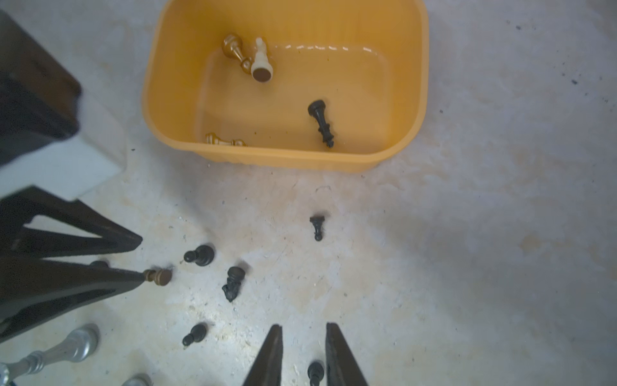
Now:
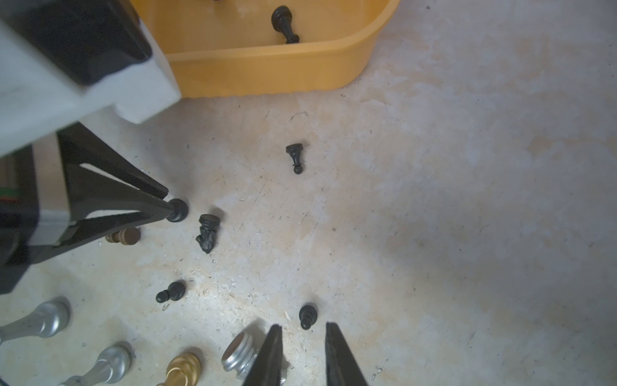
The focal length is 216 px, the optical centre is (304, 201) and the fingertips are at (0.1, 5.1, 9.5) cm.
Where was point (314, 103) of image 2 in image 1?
[337, 179]
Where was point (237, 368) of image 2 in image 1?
out of view
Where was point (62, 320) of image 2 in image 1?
[91, 347]
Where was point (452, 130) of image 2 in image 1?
[455, 219]
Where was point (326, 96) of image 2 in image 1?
[348, 175]
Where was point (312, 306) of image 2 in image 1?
[320, 363]
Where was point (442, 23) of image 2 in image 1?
[453, 126]
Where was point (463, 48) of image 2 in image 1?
[469, 149]
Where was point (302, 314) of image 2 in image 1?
[311, 372]
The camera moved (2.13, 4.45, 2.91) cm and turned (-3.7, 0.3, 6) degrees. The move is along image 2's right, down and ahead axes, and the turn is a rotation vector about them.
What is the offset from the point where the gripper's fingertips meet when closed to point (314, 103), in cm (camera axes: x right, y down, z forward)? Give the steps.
In image 1: (337, 179)
Lens distortion: small, but non-square pixels can throw off triangulation
Estimated depth ≈ 20.0 cm
Right of the camera ≈ 0.9 cm
Down from the camera ≈ -8.4 cm
From the fingertips = (right, down, depth) - fingertips = (0.9, -8.4, 20.0) - (0.1, 5.1, 9.5) = (0.8, -13.5, 10.5) cm
Is that point where the fingertips would close? no
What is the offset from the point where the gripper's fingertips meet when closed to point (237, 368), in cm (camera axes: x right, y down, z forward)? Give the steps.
In image 1: out of view, so can't triangulate
Estimated depth ≈ 16.4 cm
Right of the camera ≈ -5.1 cm
Down from the camera ≈ 11.8 cm
From the fingertips = (right, down, depth) - fingertips = (-5.1, 11.8, 16.4) - (0.1, 5.1, 9.5) = (-5.2, 6.7, 6.9) cm
Is that point where the fingertips would close? no
